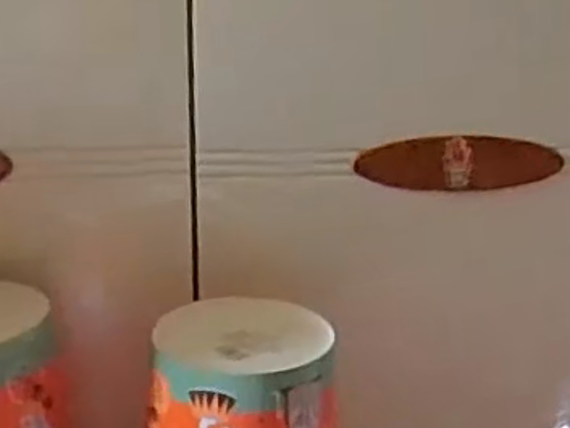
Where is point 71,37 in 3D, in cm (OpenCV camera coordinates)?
(-23.6, -19.7, 109.5)

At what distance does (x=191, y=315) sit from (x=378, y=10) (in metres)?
0.403

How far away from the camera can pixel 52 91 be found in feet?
3.652

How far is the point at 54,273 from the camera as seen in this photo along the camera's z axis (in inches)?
46.27

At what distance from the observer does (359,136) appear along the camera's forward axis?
3.097 ft

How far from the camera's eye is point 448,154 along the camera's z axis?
78.6cm

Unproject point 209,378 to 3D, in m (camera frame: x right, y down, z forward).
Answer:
(-0.051, 0.114, 0.633)

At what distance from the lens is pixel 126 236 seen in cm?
117.8

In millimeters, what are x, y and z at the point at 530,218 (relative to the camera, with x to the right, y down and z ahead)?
(240, 4, 867)

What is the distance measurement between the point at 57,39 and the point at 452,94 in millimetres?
465

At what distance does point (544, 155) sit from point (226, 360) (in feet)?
1.100

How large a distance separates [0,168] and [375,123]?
0.372 meters

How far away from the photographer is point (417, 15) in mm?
914

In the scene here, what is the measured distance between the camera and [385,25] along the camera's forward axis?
92.7 centimetres

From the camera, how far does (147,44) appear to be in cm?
110.6

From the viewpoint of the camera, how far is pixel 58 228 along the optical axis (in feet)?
3.809

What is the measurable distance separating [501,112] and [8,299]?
47.8 cm
